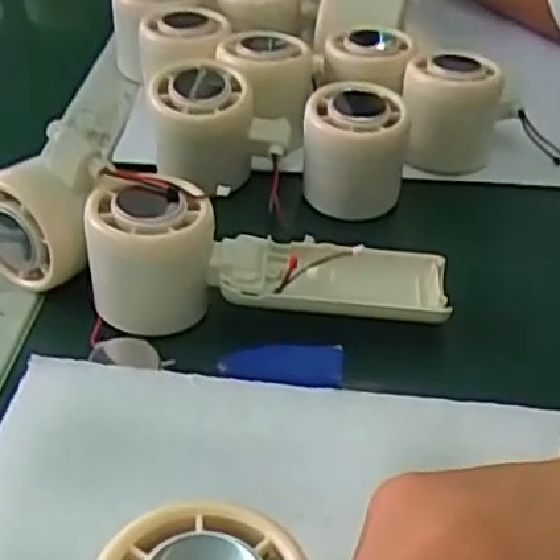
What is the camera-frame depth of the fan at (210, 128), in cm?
48.3
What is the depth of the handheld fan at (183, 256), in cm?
40.5
